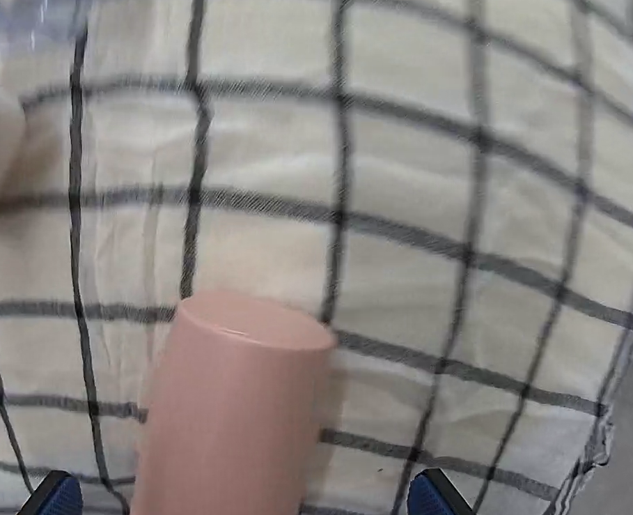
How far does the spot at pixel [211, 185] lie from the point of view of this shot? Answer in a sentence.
The camera is 16.8 centimeters from the spot at pixel [211, 185].

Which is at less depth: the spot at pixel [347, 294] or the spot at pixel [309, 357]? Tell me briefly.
Should be the spot at pixel [309, 357].

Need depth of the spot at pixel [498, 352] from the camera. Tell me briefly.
Close to 18.9 centimeters.

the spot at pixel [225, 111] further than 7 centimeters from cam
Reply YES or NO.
YES.

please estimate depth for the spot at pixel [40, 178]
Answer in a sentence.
The spot at pixel [40, 178] sits about 16.0 centimeters away.

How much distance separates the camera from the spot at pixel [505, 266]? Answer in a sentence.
Its depth is about 18.1 centimeters.

